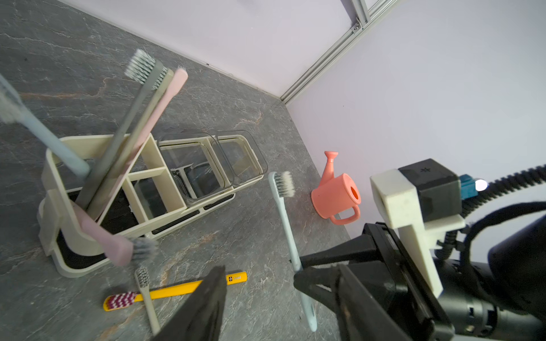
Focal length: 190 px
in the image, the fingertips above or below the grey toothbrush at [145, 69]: Below.
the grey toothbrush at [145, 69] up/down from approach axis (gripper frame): Up by 3.4 in.
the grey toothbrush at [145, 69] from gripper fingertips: 6.0 in.
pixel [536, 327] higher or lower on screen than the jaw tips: Lower.
